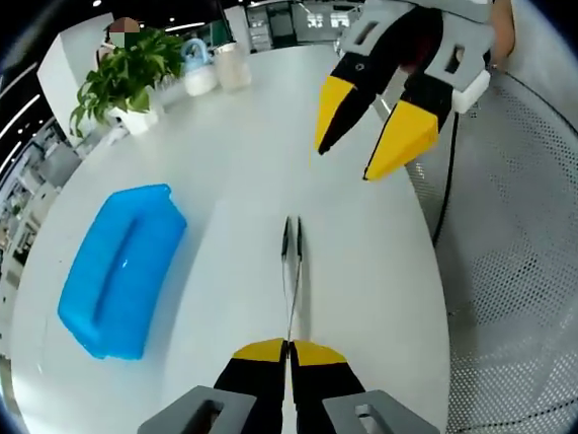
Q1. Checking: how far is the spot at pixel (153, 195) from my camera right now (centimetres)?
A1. 19.1

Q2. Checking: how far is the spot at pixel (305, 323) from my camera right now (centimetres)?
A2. 13.7

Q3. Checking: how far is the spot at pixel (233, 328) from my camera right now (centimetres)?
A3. 14.1

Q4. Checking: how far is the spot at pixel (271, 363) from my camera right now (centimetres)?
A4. 7.4

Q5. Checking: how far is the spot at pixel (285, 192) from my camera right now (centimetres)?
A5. 21.9

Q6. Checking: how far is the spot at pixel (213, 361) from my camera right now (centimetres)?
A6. 12.6

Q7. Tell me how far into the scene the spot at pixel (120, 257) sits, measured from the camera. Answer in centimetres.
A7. 20.2

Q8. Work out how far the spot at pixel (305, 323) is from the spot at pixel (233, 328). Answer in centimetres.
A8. 5.4

